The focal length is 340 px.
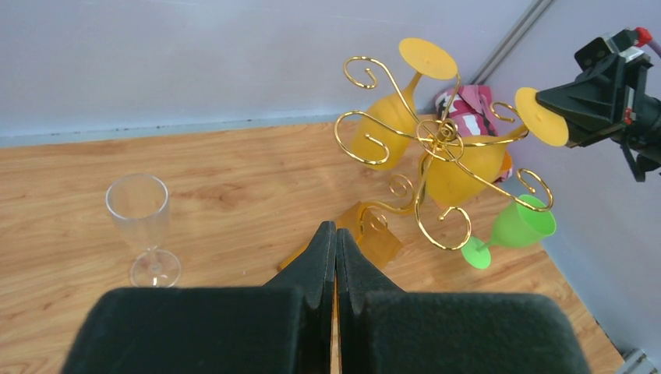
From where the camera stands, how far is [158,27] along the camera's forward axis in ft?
1.595

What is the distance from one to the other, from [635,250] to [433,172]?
563mm

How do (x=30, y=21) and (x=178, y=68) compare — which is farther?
(x=178, y=68)

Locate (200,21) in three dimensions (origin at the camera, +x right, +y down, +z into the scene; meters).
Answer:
(-0.205, -0.255, 0.504)

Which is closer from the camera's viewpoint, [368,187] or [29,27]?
[29,27]

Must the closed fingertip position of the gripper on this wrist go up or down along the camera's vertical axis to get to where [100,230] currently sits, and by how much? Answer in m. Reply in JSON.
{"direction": "down", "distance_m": 0.040}

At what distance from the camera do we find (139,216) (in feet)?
1.168

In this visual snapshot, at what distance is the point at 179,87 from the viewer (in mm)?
583

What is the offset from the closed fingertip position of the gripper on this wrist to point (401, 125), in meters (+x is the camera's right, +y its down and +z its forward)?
(0.085, -0.103, 0.289)

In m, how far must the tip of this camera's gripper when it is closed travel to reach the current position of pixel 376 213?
0.533

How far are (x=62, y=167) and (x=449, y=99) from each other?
0.850 m

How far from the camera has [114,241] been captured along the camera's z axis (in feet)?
1.598

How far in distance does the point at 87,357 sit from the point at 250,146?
2.169 feet

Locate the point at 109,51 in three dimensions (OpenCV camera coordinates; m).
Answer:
(-0.332, -0.203, 0.486)

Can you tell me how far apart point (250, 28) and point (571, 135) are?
1.601 ft

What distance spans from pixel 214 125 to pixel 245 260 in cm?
29.6

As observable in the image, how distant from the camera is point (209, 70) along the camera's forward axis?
580mm

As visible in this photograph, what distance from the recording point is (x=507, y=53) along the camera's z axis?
0.854m

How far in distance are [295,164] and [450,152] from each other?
38.1 centimetres

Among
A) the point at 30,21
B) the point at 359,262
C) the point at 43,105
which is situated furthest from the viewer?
the point at 43,105

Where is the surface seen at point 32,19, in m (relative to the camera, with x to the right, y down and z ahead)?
(-0.382, -0.214, 0.419)

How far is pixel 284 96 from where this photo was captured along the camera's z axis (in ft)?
2.308

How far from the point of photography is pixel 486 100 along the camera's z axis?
903mm

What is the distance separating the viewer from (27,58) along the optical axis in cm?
45.2

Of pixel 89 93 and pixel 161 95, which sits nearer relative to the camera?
pixel 89 93

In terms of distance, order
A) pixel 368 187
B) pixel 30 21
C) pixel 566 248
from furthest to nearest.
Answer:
pixel 566 248 > pixel 368 187 > pixel 30 21

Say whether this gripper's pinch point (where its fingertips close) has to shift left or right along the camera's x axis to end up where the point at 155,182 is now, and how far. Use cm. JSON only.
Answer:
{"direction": "left", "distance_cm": 18.4}
